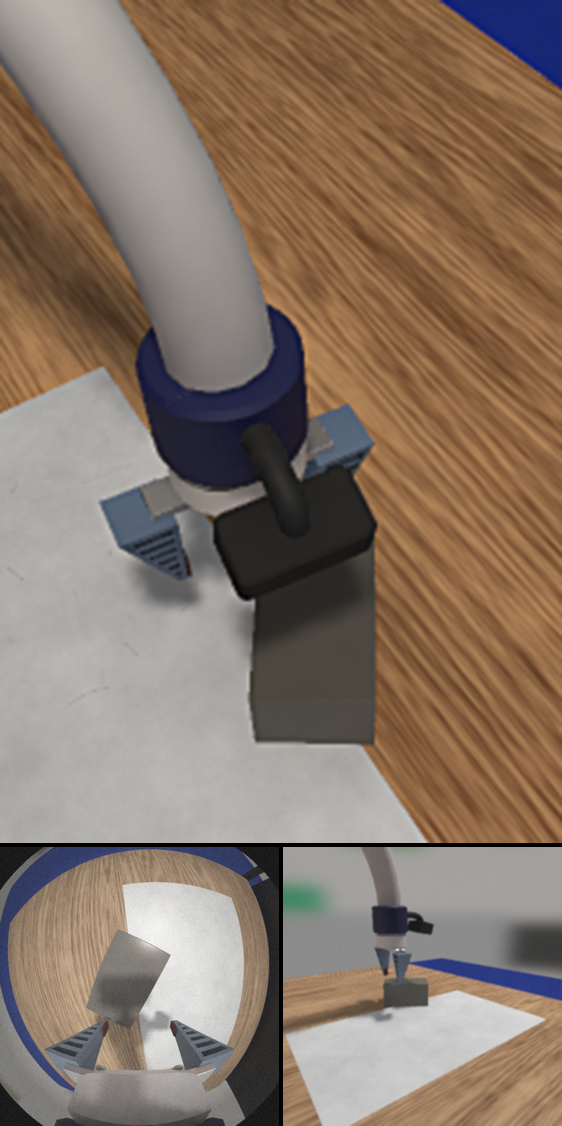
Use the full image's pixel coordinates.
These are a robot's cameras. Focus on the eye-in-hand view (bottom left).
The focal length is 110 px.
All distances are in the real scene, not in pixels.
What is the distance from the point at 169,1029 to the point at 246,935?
0.28 meters

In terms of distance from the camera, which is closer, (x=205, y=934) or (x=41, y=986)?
(x=205, y=934)

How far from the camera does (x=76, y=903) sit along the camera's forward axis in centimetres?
12.9

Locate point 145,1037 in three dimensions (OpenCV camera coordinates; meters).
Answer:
(0.011, 0.100, 0.189)

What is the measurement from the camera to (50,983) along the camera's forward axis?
0.17 meters

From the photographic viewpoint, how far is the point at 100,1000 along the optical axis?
11.5 cm

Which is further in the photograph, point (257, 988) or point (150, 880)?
point (257, 988)

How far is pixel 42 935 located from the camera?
5.58 inches

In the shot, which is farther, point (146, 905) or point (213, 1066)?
point (146, 905)

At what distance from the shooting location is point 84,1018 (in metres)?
0.18

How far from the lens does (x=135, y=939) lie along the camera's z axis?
0.325ft

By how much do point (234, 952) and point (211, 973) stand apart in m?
0.08

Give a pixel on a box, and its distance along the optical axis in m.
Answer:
(126,978), 0.109 m

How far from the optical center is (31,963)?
15.6cm

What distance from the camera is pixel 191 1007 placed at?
173 millimetres

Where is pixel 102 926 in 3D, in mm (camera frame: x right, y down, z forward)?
(-60, -97, 143)

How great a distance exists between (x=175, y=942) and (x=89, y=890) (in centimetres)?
19.0

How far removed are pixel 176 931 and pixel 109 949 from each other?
4.32 inches
